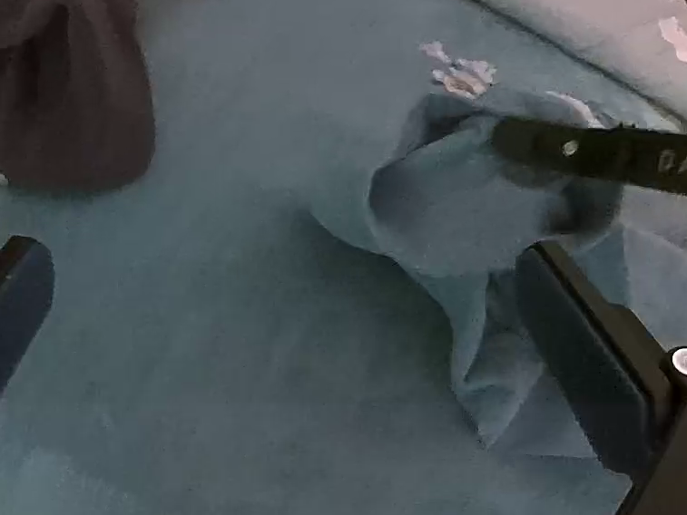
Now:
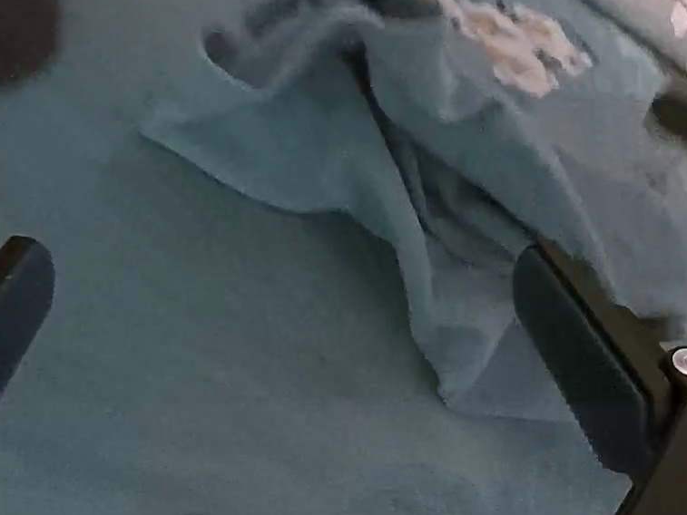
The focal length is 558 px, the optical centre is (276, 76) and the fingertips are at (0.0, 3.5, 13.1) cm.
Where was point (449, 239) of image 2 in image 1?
[493, 309]
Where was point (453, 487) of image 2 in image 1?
out of view
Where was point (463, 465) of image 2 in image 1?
[496, 498]
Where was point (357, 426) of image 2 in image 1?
[398, 466]
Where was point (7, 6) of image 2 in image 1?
[112, 124]
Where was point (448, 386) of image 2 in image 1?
[484, 432]
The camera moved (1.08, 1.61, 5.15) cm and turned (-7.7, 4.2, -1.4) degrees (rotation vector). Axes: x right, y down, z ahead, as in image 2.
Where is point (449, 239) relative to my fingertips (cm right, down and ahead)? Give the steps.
Same point in image 1: (493, 309)
Lens distortion: too large to triangulate
Estimated depth ≈ 23.9 cm
Right of the camera ≈ 7.9 cm
Down from the camera ≈ 7.5 cm
Offset = (right, down, depth) − fingertips = (7.9, 7.5, 23.9) − (0.0, 3.5, 13.1) = (7.9, 4.0, 10.8) cm
Would the fingertips close on that exact spot? no
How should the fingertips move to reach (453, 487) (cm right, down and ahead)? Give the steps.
Same point in image 1: out of view, so can't triangulate
Estimated depth ≈ 18.0 cm
Right of the camera ≈ 7.5 cm
Down from the camera ≈ 17.4 cm
Offset = (right, down, depth) − fingertips = (7.5, 17.4, 18.0) − (0.0, 3.5, 13.1) = (7.5, 13.9, 4.9) cm
Would the fingertips close on that exact spot? no
